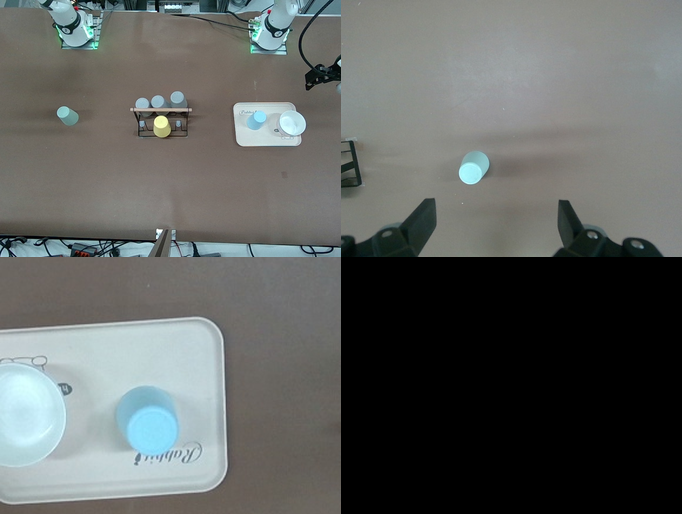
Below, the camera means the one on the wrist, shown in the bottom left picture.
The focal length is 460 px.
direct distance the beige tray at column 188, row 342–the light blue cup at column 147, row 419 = 12.8 centimeters.
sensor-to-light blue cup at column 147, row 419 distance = 48.7 centimeters.
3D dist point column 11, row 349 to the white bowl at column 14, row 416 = 8.2 centimeters.
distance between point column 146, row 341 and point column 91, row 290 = 9.1 centimeters.
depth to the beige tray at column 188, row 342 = 56.8 centimeters.
